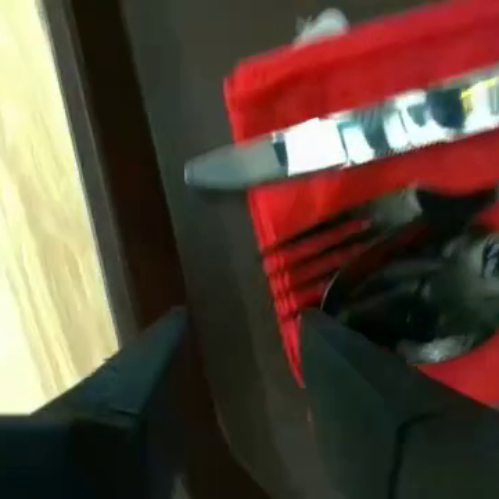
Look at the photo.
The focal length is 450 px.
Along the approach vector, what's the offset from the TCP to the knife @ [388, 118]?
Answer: 4.0 cm
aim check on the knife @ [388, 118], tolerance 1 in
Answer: no
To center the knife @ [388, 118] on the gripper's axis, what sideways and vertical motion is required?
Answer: 4.2 cm to the right, 4.8 cm up
